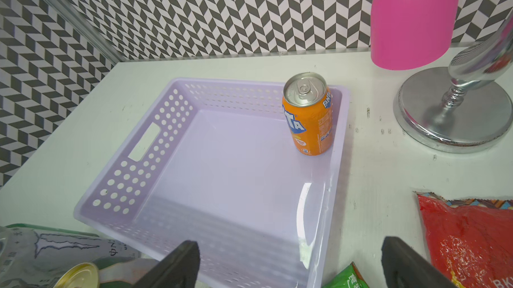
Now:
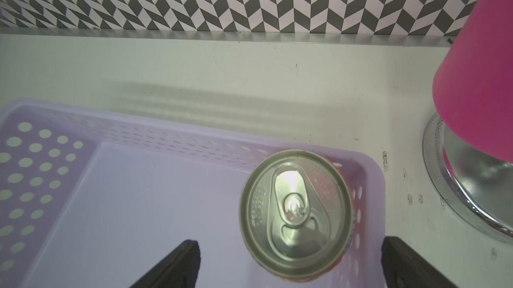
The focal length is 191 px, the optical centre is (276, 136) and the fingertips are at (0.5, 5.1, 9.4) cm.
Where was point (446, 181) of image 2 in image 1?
[403, 117]
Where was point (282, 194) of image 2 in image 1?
[300, 86]
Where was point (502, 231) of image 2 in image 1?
[440, 142]
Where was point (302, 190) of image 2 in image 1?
[307, 84]
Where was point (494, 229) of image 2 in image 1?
[435, 141]
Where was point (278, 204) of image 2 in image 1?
[298, 89]
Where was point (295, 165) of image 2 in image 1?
[305, 78]
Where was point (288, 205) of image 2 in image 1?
[301, 88]
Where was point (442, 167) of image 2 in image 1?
[401, 110]
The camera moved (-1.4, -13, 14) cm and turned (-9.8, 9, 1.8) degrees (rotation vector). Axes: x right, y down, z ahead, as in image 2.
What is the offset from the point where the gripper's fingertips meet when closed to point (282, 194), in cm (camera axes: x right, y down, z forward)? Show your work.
Match in image 1: (300, 86)
Lens distortion: small, but non-square pixels can throw off triangulation
Depth ≈ 9.6 cm
Right of the camera ≈ 0.3 cm
Down from the camera ≈ 2.7 cm
Offset = (right, down, depth) − fingertips = (0.3, 2.7, 9.6) − (0.5, 5.1, 9.4) = (-0.2, -2.4, 0.2) cm
If I closed now, would that point be between the fingertips? no
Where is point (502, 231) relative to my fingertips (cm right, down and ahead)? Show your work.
Match in image 1: (440, 142)
Lens distortion: small
Corrected for the turn = (440, 142) rotated by (9.8, -9, -1.8) degrees = (395, 106)
Shift in y = 106 − 231 = -125 px
Pixels from centre = 106 − 136 = -30 px
Depth = (focal length × move down − pixels from centre × move ahead) / shift = (191 × (-13) − (-30) × 14) / (-125) = (-2483 − (-420)) / (-125) = -2063 / (-125) = 16.5 cm
Right of the camera ≈ 19.7 cm
Down from the camera ≈ 7.8 cm
Offset = (right, down, depth) − fingertips = (19.7, 7.8, 16.5) − (0.5, 5.1, 9.4) = (19.2, 2.7, 7.1) cm
If I closed now, would that point be between the fingertips? no
